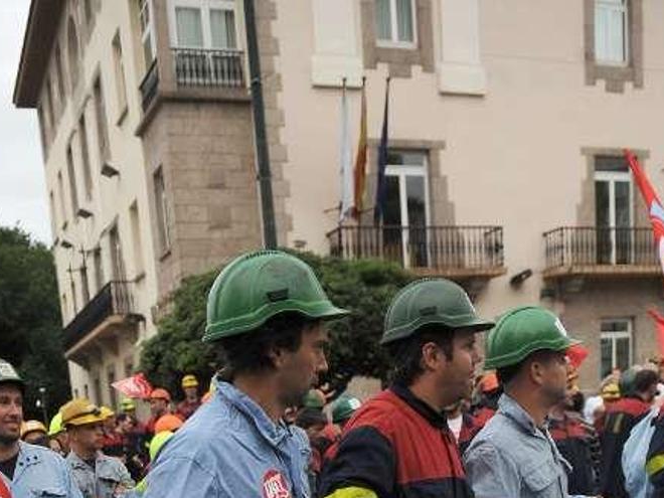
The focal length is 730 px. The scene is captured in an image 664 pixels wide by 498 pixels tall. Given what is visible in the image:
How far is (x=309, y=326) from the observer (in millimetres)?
1995

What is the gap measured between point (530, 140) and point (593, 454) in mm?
10277

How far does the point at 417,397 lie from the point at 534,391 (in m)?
0.68

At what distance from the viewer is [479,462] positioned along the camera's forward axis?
2.56 m

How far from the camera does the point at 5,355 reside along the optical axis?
36048mm

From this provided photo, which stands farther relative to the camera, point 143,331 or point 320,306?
point 143,331

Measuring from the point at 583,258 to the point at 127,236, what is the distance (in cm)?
1050

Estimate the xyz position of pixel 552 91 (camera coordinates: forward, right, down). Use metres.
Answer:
(15.57, 4.66, -3.34)

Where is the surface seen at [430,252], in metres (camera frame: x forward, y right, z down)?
(14.12, 1.89, 0.06)

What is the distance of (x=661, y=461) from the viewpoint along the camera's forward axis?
2.87 meters

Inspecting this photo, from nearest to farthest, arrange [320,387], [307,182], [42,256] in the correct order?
1. [320,387]
2. [307,182]
3. [42,256]

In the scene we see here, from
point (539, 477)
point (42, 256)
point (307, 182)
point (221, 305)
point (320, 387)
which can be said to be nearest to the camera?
point (221, 305)

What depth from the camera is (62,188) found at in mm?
26395

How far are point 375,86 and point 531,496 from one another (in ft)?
40.2

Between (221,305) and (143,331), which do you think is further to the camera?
(143,331)

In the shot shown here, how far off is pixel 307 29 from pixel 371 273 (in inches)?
206

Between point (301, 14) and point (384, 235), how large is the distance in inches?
175

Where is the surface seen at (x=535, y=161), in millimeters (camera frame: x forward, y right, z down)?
(15314, 4236, -1823)

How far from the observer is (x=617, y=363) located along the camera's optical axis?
621 inches

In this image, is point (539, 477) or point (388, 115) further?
point (388, 115)

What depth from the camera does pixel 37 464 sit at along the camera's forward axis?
132 inches

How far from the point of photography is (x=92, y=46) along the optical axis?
18.8m

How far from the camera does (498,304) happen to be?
1481cm
